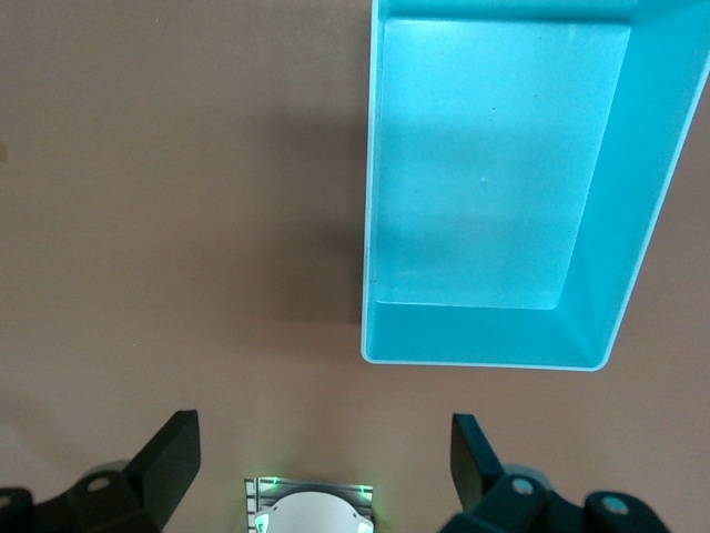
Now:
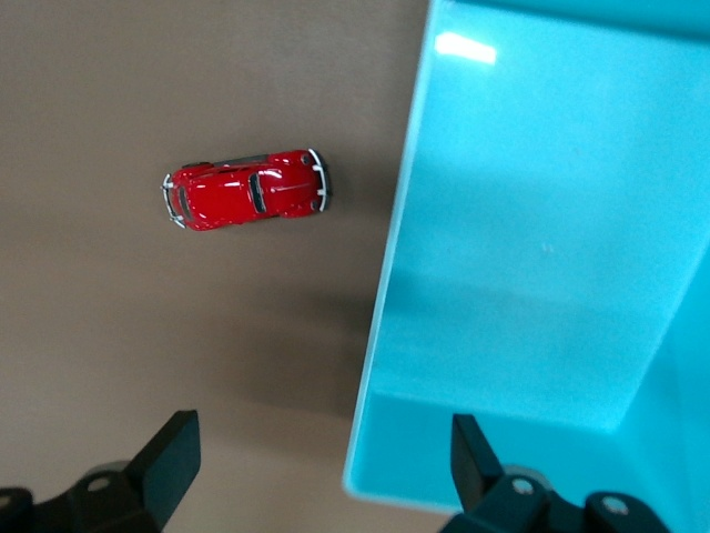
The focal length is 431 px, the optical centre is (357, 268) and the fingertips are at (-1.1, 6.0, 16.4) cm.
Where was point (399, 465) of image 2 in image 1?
[400, 343]
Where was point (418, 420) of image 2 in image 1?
[411, 316]
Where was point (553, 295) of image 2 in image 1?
[494, 214]
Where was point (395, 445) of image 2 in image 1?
[396, 332]
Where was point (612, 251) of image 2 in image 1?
[532, 175]
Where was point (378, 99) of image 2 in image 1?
[344, 82]
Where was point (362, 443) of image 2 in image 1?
[371, 332]
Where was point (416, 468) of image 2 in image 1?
[412, 343]
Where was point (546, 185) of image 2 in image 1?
[478, 134]
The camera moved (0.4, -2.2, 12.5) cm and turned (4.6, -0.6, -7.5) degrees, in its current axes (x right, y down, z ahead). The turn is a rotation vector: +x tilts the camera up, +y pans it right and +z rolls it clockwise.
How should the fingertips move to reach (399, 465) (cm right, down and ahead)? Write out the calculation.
Same point in image 1: (400, 343)
Lens distortion: small
Without the rotation = (400, 343) rotated by (-4.6, 0.6, 7.5) degrees = (393, 385)
Disparity in y = 385 - 465 = -80 px
Pixels from centre = 385 - 268 = 117 px
Depth = (focal length × move down - pixels from centre × move ahead) / disparity = (431 × (-2.2) - 117 × 12.5) / (-80) = (-948.2 - 1462.5) / (-80) = -2410.7 / (-80) = 30.1 cm
Right of the camera ≈ 3.0 cm
Down from the camera ≈ 13.9 cm
From the fingertips = (right, down, depth) - fingertips = (3.0, 13.9, 30.1) - (-1.1, 6.0, 16.4) = (4.1, 7.9, 13.7) cm
Between the fingers? no
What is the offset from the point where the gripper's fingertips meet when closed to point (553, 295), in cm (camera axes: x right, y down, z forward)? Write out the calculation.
Same point in image 1: (494, 214)
Lens distortion: small
Without the rotation = (494, 214) rotated by (-4.6, 0.6, 7.5) degrees = (502, 267)
Disparity in x = 502 - 553 = -51 px
Pixels from centre = 502 - 357 = 145 px
Depth = (focal length × move right - pixels from centre × move ahead) / disparity = (431 × 0.4 - 145 × 12.5) / (-51) = (172.4 - 1812.5) / (-51) = -1640.1 / (-51) = 32.2 cm
Right of the camera = (x - centre x) × depth / focal length = (553 - 357) × 32.2 / 431 = 14.6 cm
Down from the camera = (y - centre y) × depth / focal length = (295 - 268) × 32.2 / 431 = 2.0 cm
From the fingertips = (right, down, depth) - fingertips = (14.6, 2.0, 32.2) - (-1.1, 6.0, 16.4) = (15.7, -4.0, 15.8) cm
Between the fingers? no
